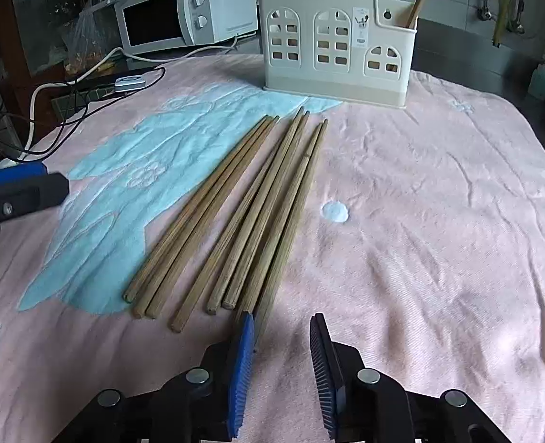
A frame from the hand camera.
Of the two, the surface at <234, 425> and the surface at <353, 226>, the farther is the surface at <353, 226>.
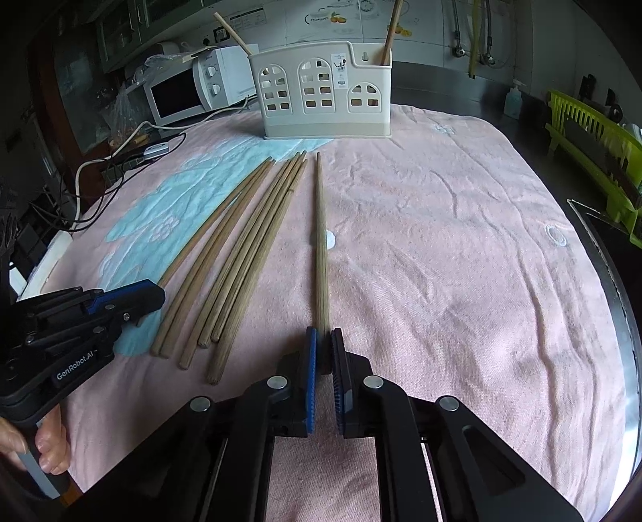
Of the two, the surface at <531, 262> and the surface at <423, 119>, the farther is the surface at <423, 119>.
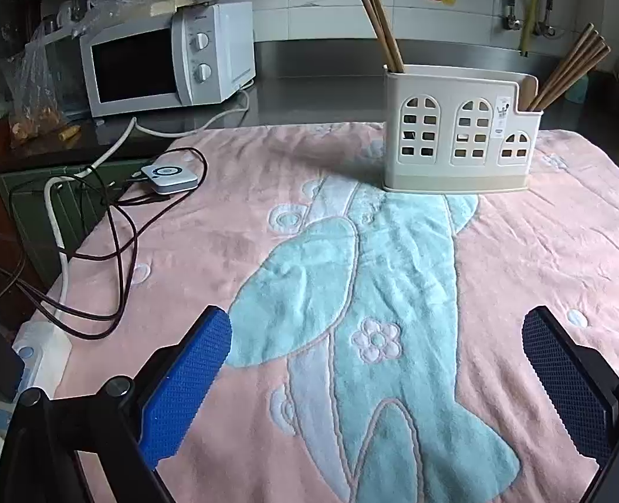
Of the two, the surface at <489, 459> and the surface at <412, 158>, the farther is the surface at <412, 158>.
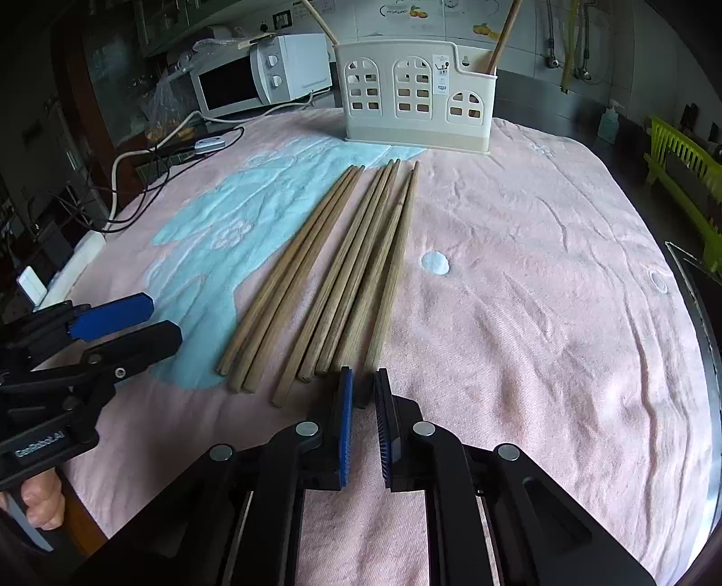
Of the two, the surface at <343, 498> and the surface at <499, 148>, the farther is the surface at <499, 148>.
